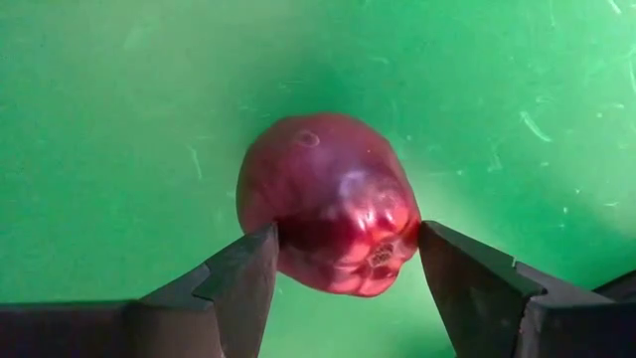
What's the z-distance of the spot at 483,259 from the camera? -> About 3 inches.
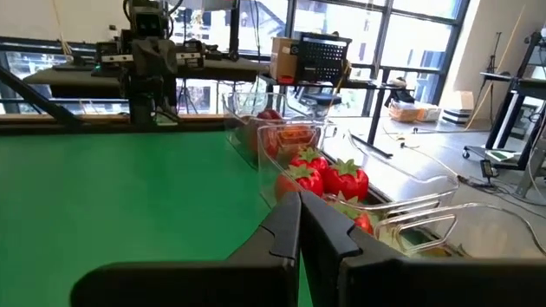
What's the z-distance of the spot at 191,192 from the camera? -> About 18 inches.
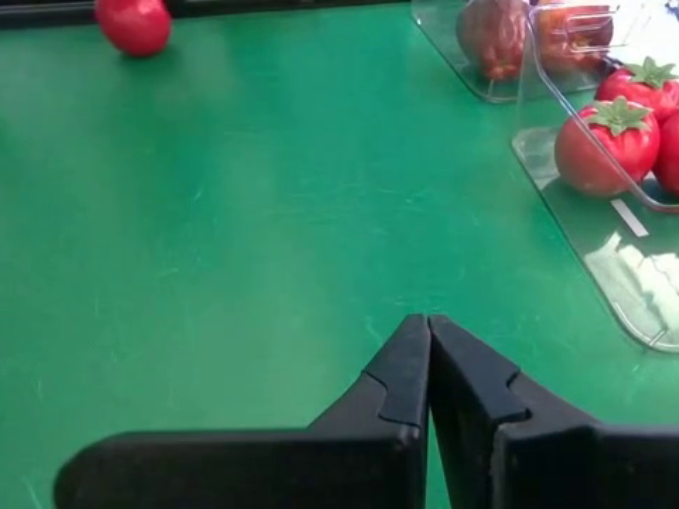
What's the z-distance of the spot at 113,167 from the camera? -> About 15 inches.
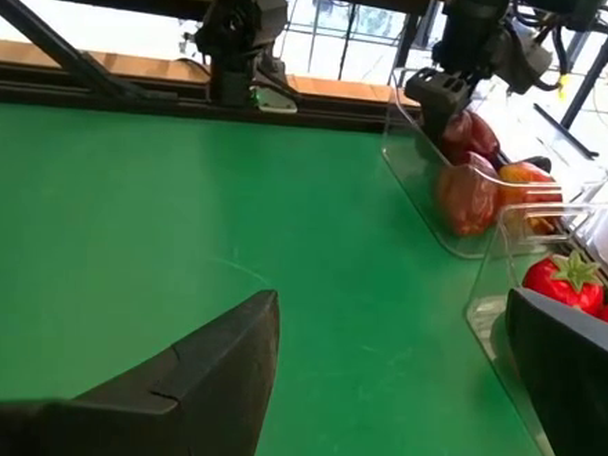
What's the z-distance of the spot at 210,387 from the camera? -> About 3 inches.
